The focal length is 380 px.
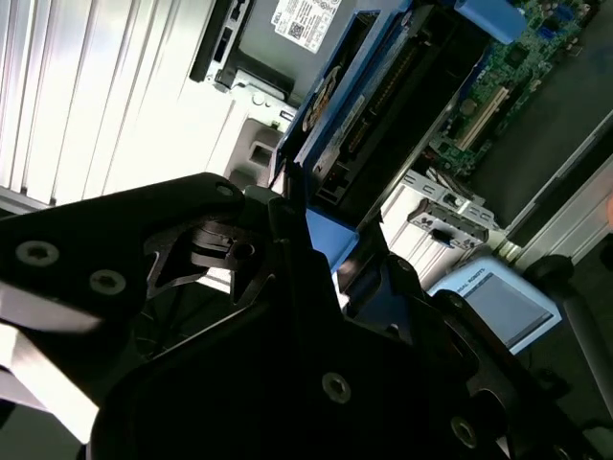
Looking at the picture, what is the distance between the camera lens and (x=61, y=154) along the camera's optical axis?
0.505 m

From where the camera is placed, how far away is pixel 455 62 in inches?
4.60

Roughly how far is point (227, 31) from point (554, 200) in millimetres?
333

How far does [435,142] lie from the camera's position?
0.488 metres

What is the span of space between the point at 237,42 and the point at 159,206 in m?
0.251

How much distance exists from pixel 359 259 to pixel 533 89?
0.448 meters

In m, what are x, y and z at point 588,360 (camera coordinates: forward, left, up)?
(0.542, -0.410, -0.192)

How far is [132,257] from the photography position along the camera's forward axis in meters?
0.073

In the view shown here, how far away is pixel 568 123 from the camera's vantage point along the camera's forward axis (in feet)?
1.228

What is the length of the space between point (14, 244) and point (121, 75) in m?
0.468

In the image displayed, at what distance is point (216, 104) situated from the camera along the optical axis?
476 millimetres

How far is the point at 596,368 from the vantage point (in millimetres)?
531

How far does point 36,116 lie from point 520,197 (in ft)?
1.909

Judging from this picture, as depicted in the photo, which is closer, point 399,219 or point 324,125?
point 324,125

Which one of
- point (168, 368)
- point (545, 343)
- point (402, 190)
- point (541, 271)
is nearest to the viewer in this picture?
point (168, 368)

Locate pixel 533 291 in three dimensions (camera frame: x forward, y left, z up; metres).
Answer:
(0.596, -0.363, -0.101)

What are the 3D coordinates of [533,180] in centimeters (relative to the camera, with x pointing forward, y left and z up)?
(38.0, -23.1, 4.8)

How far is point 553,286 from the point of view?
597mm

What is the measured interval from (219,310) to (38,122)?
130.1cm

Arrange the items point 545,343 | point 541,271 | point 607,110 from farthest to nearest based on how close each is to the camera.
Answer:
1. point 545,343
2. point 541,271
3. point 607,110

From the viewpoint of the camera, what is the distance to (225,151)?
19.99 inches

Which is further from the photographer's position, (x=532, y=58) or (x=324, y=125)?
(x=532, y=58)
